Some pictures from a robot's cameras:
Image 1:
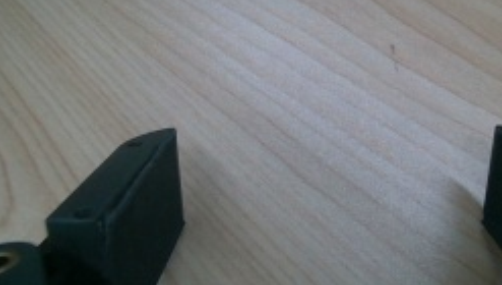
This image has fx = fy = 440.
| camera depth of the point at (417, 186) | 10 cm |
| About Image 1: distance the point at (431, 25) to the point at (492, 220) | 6 cm |
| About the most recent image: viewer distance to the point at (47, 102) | 13 cm |
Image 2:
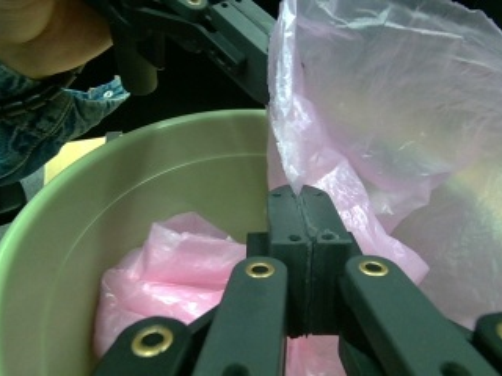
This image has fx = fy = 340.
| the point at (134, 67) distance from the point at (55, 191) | 9 cm |
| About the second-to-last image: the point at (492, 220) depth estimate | 9 cm |
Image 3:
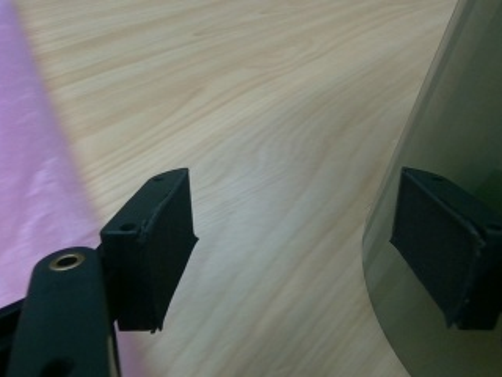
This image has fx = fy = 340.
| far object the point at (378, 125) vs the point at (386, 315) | the point at (378, 125) |
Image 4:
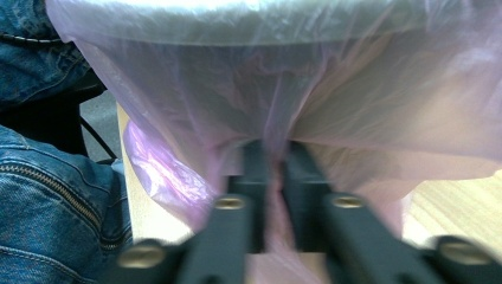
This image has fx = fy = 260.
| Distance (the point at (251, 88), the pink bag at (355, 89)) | 4 cm |
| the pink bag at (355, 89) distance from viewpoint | 9 cm |
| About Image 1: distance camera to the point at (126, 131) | 12 cm |
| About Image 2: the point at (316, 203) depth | 10 cm |
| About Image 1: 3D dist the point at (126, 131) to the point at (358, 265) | 7 cm |
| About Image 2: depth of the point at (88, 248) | 18 cm |
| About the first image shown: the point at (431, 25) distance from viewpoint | 13 cm |
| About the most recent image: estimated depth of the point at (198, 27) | 8 cm |
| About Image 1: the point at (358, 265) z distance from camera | 10 cm |
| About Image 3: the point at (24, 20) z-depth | 28 cm |
